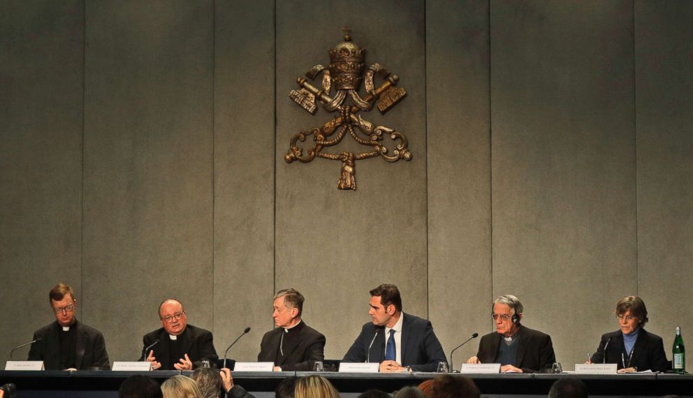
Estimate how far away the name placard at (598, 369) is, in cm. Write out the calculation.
Edge pixels: (574, 368), (617, 369)
Actual size across the line of sight ~ 22.7 cm
Size in the image = sqrt((617 - 574)**2 + (369 - 368)**2) = 43 px
Focal length ~ 1900 px
Distance = focal length * actual size / size in the image = 1900 * 22.7 / 43 = 1003.0 cm
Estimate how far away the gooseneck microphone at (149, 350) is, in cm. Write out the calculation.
Edge pixels: (158, 339), (142, 360)
Actual size across the line of sight ~ 17.9 cm
Size in the image = sqrt((158 - 142)**2 + (360 - 339)**2) = 26 px
Distance = focal length * actual size / size in the image = 1900 * 17.9 / 26 = 1308.1 cm
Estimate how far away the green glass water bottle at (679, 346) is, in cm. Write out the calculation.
Edge pixels: (678, 326), (678, 373)
Actual size across the line of sight ~ 26.8 cm
Size in the image = 373 - 326 = 47 px
Distance = focal length * actual size / size in the image = 1900 * 26.8 / 47 = 1083.4 cm
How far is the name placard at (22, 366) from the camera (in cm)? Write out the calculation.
Edge pixels: (5, 365), (44, 365)
Actual size across the line of sight ~ 22.9 cm
Size in the image = 44 - 5 = 39 px
Distance = focal length * actual size / size in the image = 1900 * 22.9 / 39 = 1115.6 cm
